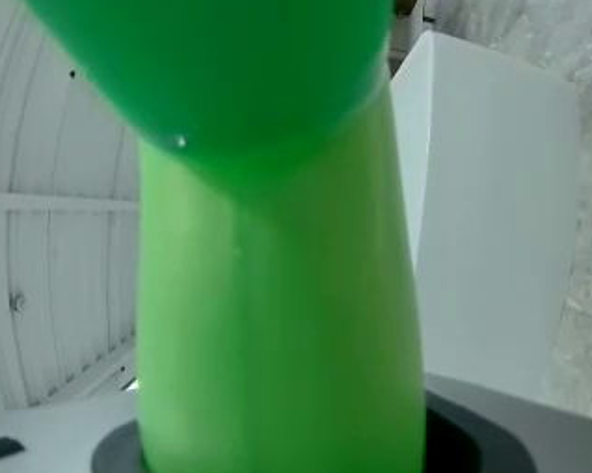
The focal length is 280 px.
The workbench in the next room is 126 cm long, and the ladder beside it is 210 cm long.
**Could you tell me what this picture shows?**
It is a close-up of smooth, shiny green shapes, one darker and one lighter, in front of white surfaces and a ridged white wall.

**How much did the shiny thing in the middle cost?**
The photo can't tell me that.

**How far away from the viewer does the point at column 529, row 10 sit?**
Its depth is about 80 centimetres.

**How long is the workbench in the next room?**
126 cm

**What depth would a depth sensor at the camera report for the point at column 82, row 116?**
It's about 214 centimetres away.

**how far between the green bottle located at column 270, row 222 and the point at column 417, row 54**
That's roughly 99 centimetres.

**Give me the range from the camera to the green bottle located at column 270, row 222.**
Maybe 6 centimetres.

